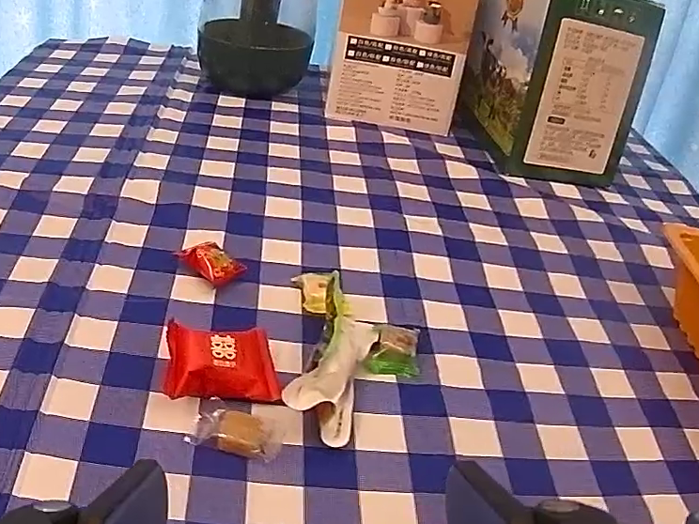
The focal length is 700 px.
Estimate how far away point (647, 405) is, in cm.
42.8
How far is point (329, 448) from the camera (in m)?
0.366
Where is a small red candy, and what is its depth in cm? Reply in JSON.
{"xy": [210, 363], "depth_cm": 36.8}
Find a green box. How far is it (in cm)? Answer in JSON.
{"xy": [560, 53], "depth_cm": 59.1}
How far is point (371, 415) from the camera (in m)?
0.389
